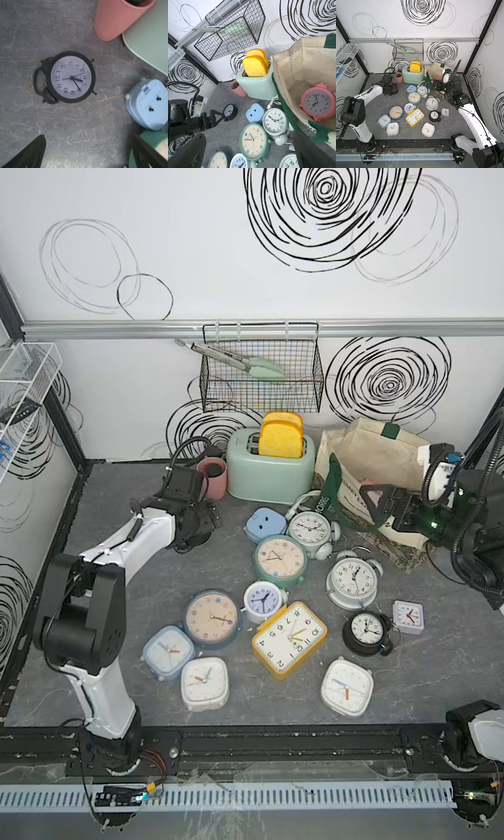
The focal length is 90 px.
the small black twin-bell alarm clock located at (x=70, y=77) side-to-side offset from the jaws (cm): 3.4 to the left
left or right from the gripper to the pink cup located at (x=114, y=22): right
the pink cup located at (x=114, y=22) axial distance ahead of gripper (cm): 12.1
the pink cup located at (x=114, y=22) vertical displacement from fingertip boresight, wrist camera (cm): 10.5 up
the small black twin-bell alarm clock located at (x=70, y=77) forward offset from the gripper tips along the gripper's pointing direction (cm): 9.9
